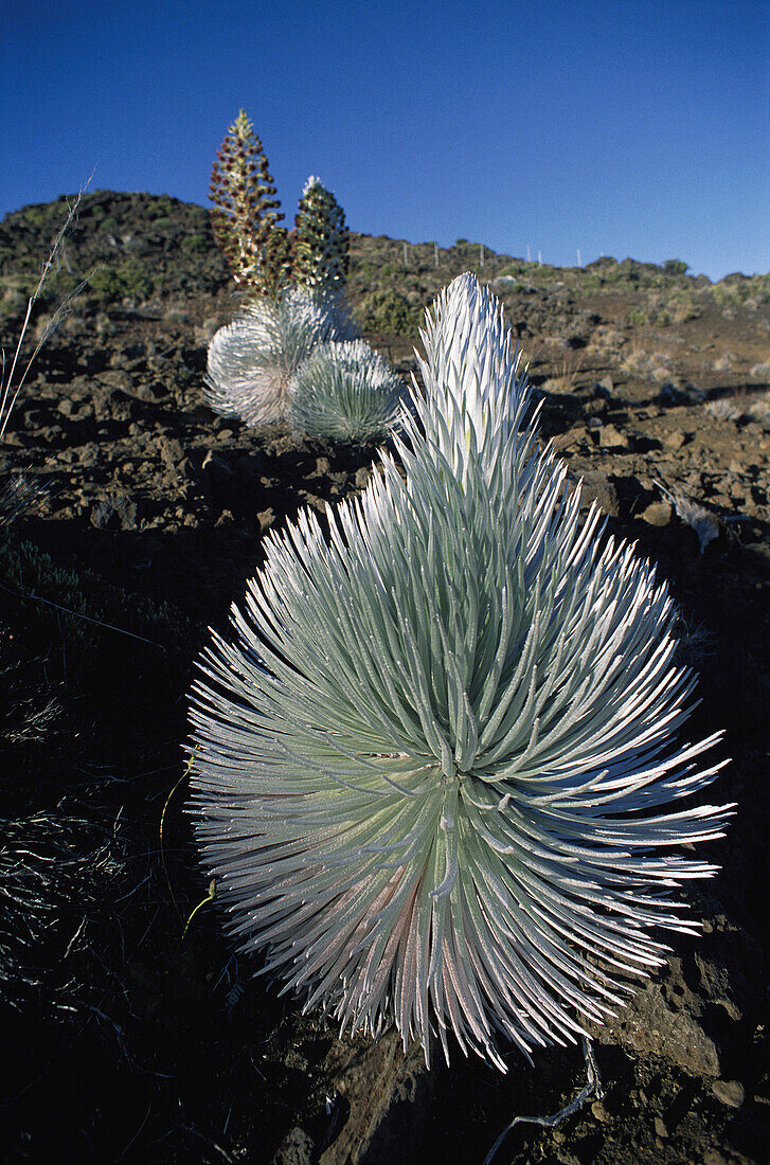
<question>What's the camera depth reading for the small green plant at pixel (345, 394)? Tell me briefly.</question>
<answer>Approximately 2.827 meters.</answer>
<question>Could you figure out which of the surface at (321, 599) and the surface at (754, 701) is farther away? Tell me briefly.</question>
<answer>The surface at (754, 701).</answer>
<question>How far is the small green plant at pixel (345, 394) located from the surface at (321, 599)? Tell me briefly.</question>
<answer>1.874 meters</answer>
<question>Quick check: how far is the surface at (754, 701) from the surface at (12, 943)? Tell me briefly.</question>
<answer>My estimate is 1.463 meters.</answer>
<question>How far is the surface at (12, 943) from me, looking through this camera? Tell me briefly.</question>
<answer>Maybe 1.044 meters.</answer>
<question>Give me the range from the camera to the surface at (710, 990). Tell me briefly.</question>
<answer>The camera is 1.044 meters from the surface at (710, 990).</answer>
